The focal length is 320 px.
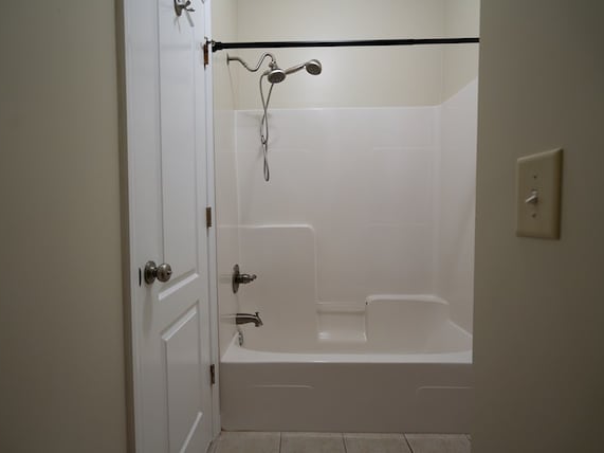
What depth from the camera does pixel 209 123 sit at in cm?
143

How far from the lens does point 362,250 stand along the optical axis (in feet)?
7.23

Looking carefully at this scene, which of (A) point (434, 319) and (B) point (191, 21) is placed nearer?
(B) point (191, 21)

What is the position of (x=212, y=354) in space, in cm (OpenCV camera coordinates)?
(-41, 58, 145)

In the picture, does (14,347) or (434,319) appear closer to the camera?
(14,347)

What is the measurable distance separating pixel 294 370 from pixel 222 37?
1784 millimetres

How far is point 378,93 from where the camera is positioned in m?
2.27

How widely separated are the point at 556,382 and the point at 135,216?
836 mm

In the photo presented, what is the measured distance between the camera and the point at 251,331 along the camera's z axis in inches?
80.9

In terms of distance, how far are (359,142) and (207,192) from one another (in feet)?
3.85

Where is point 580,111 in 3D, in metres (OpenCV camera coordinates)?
(0.31, -0.13, 0.37)

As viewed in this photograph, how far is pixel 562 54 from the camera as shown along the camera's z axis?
1.30ft

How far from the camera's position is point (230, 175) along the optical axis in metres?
1.89

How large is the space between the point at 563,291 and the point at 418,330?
188 centimetres

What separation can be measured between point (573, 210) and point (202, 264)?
47.1 inches

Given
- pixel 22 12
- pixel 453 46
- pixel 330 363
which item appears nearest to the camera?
pixel 22 12

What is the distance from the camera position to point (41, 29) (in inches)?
19.6

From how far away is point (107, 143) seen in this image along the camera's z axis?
0.67 metres

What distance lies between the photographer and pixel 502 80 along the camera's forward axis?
0.52m

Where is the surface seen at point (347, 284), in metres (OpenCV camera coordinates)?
(0.31, 0.40, 2.22)

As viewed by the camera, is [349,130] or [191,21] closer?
[191,21]

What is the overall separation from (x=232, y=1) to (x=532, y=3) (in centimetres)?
209

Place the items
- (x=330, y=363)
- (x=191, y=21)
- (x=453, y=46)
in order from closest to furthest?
(x=191, y=21)
(x=330, y=363)
(x=453, y=46)
